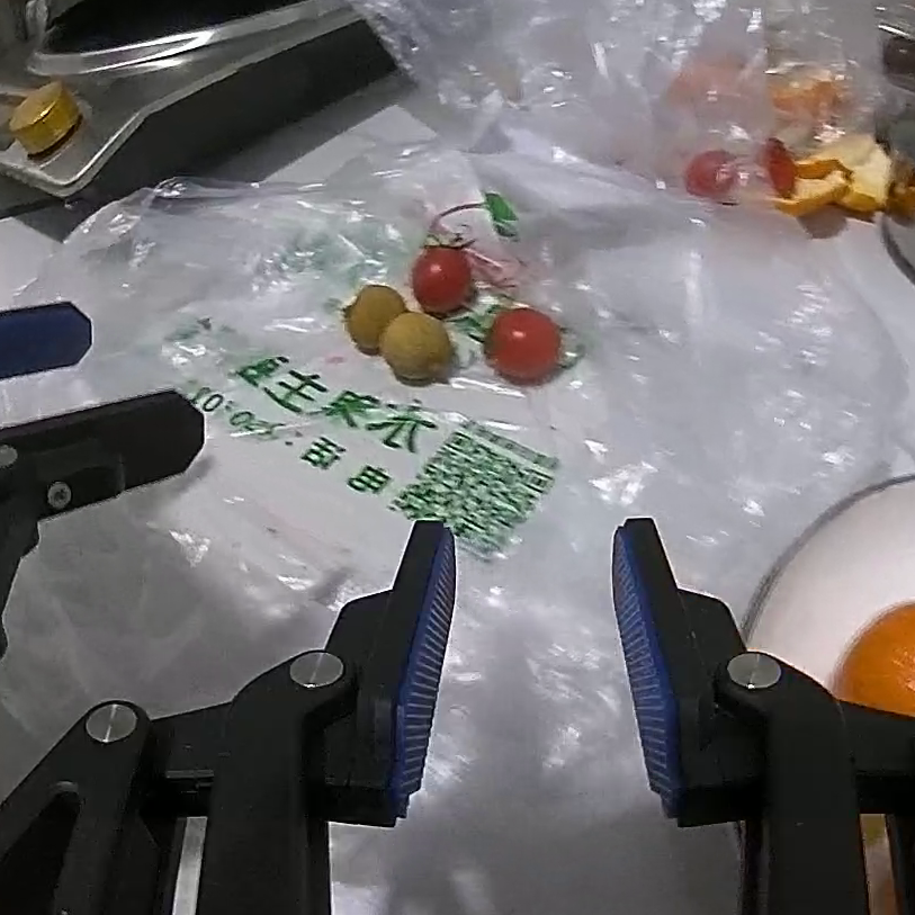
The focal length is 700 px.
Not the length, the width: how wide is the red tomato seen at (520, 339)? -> Approx. 1.1in
